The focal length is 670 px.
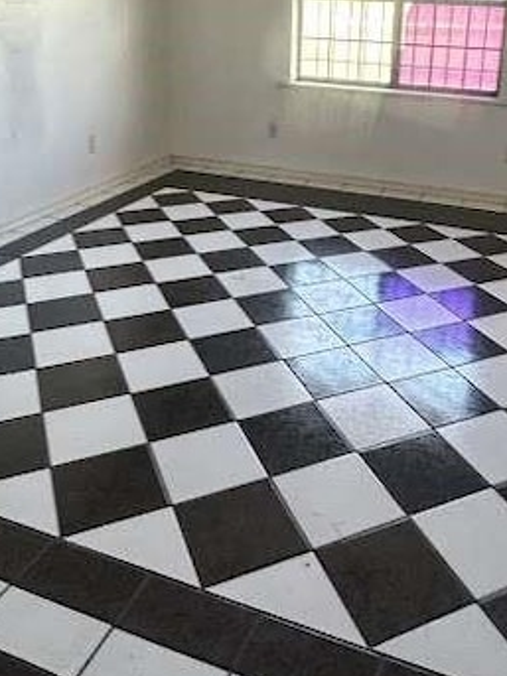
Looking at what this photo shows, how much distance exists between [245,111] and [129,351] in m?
2.85

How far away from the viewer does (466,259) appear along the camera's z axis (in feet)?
12.1

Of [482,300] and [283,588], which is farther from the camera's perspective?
[482,300]

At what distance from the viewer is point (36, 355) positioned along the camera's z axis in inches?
111

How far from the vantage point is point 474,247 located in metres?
3.85

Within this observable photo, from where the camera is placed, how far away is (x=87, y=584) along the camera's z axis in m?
1.90

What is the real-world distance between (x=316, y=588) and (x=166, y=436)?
2.45 feet

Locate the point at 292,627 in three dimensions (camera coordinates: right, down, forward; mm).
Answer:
(105, 634, 1777)

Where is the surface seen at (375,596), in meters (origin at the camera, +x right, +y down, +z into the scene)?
(0.31, 0.60, 1.85)

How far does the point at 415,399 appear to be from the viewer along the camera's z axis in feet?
8.35

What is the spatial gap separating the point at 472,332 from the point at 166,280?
150cm

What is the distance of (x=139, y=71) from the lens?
4783 mm

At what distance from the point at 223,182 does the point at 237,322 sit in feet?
7.38

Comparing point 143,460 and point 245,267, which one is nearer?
point 143,460

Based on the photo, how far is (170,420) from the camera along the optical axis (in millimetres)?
2463

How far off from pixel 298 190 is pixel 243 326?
82.9 inches

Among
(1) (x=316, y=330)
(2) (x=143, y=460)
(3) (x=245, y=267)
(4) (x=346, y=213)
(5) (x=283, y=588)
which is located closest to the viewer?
(5) (x=283, y=588)

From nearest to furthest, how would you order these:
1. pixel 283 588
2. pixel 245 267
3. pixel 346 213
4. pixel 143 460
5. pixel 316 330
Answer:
1. pixel 283 588
2. pixel 143 460
3. pixel 316 330
4. pixel 245 267
5. pixel 346 213

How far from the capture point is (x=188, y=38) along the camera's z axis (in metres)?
4.93

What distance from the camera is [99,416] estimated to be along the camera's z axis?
8.15 feet

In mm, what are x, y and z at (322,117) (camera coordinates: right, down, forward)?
(522, -1679, 4769)

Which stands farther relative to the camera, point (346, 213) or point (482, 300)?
point (346, 213)

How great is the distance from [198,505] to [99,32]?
3422 mm
